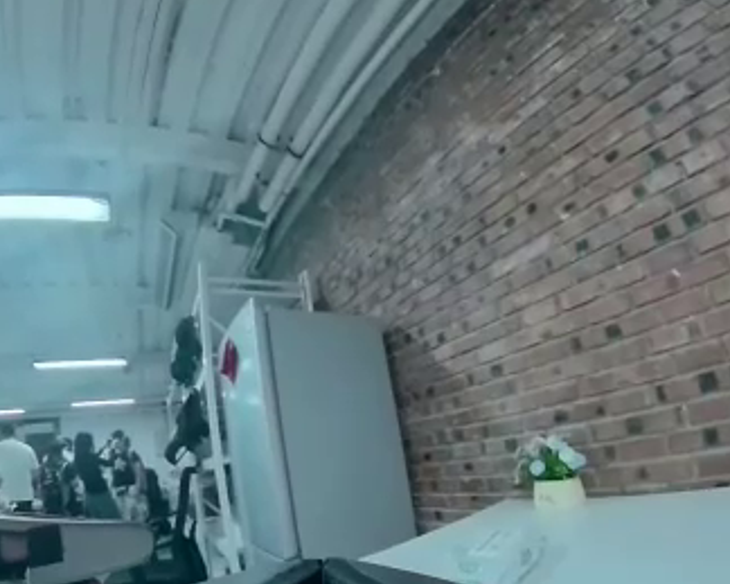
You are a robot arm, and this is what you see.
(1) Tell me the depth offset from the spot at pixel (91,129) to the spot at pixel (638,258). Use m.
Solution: around -0.83 m
